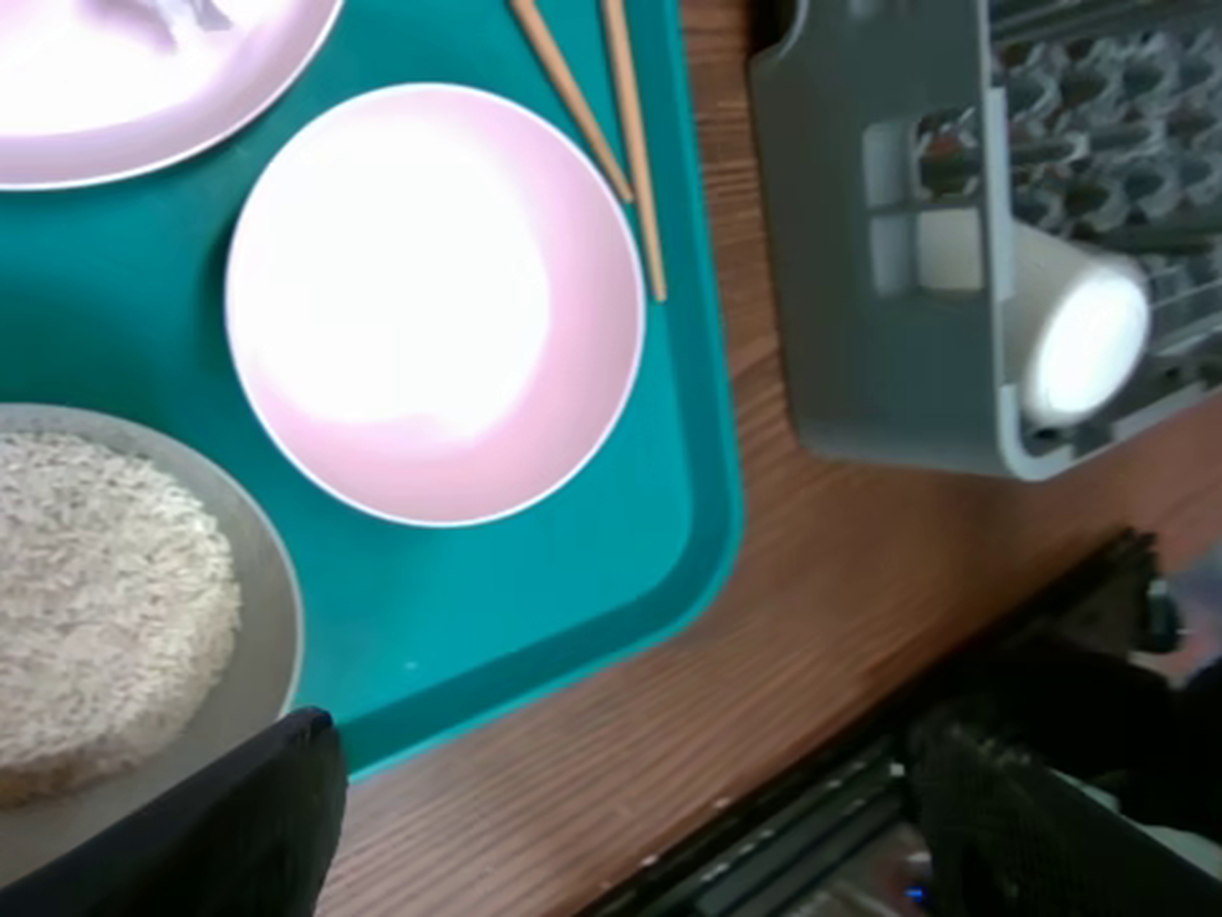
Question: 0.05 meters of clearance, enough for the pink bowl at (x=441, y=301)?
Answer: Nope

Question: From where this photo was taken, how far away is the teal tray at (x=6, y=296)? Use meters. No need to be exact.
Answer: The teal tray at (x=6, y=296) sits about 0.21 meters away.

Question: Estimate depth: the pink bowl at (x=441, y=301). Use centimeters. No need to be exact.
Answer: It's about 27 centimeters away.

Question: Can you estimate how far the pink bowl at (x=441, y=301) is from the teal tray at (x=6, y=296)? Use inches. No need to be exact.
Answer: approx 4 inches

